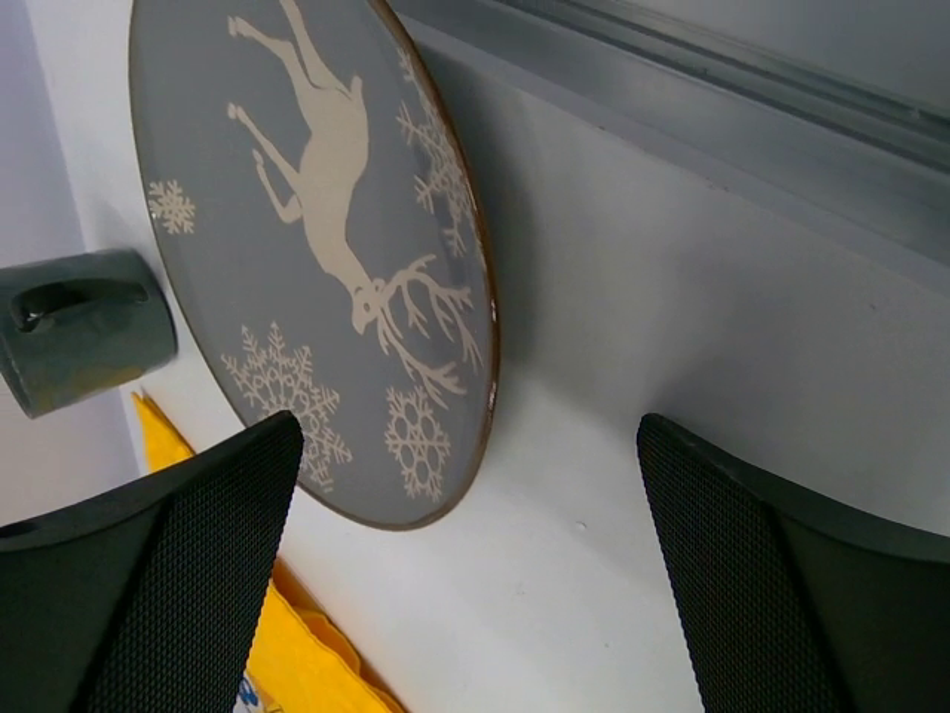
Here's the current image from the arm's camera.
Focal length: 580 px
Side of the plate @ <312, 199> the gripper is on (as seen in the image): right
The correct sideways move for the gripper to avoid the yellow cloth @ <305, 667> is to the right.
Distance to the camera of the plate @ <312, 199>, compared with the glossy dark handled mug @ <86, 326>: closer.
